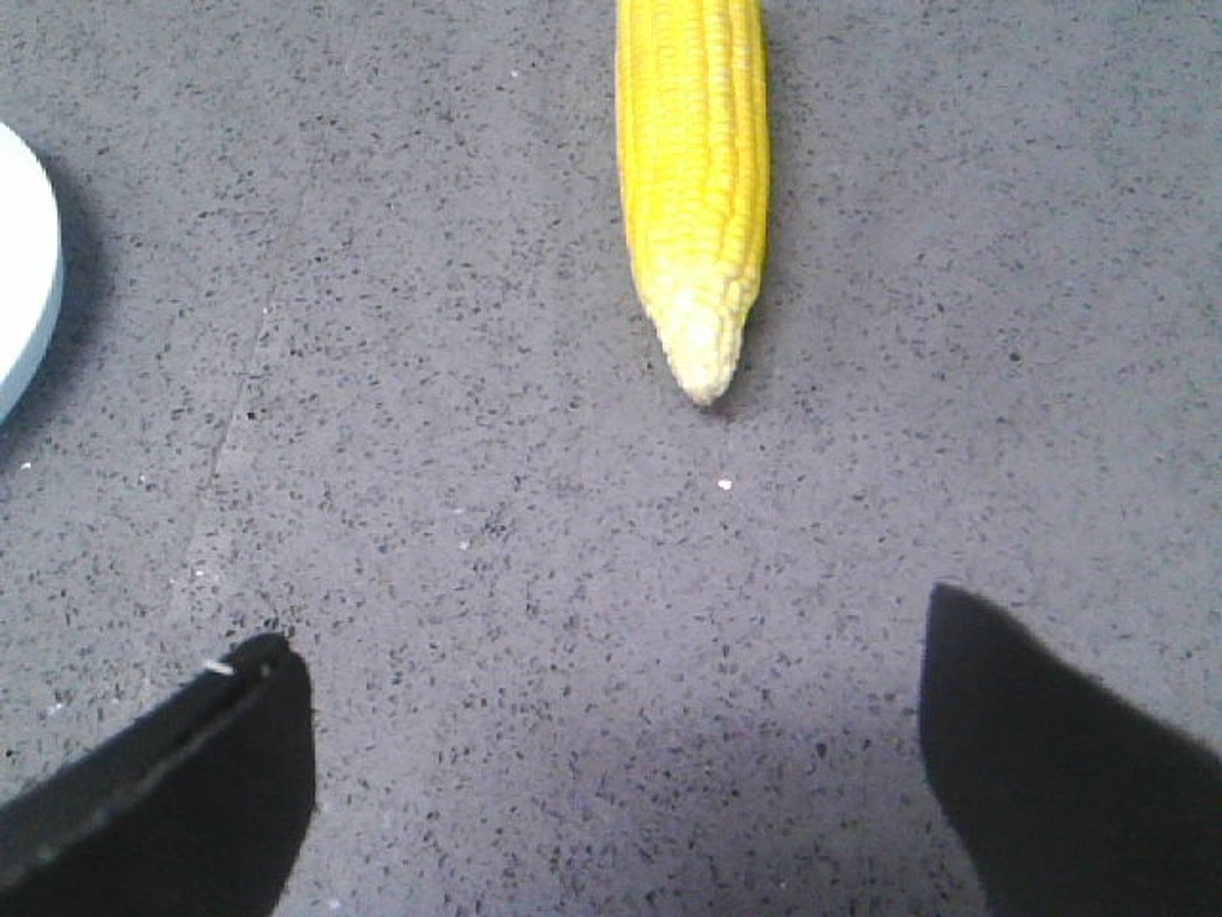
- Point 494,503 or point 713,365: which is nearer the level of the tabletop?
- Point 494,503.
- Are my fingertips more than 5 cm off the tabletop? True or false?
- True.
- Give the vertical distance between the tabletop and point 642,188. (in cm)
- 3.5 cm.
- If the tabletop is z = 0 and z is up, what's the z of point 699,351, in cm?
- 2.8 cm.
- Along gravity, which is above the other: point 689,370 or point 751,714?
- Point 689,370.
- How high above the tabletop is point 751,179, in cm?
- 3.7 cm.
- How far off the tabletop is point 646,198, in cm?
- 3.6 cm.
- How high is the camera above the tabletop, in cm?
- 24.5 cm.
